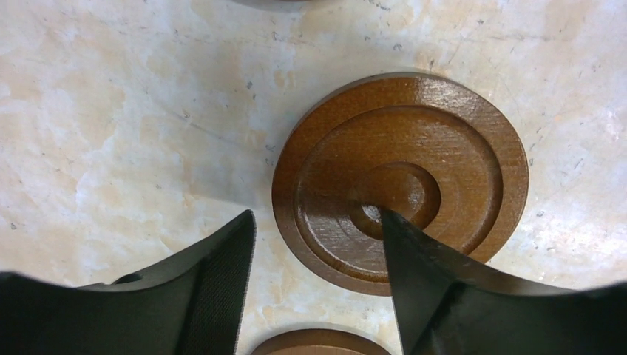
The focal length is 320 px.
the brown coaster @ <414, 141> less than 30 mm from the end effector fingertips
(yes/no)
no

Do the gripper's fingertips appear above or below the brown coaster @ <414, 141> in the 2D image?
below

